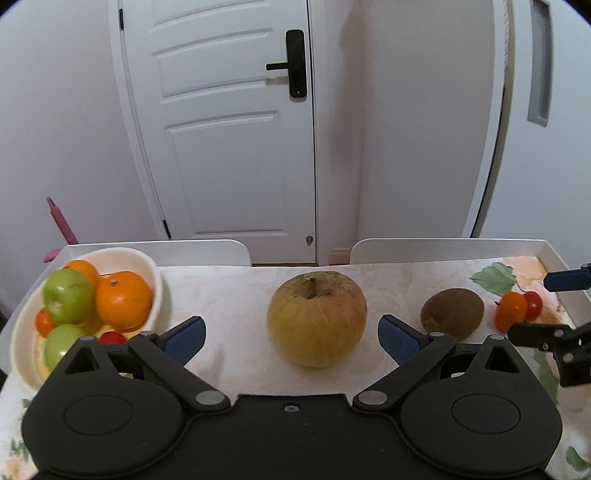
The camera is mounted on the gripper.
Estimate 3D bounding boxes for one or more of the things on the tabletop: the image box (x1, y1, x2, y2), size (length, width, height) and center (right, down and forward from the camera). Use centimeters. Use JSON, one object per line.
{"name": "yellow apple", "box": [267, 271, 367, 367], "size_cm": [6.6, 5.8, 6.2], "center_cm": [1.6, 6.4, 19.5]}

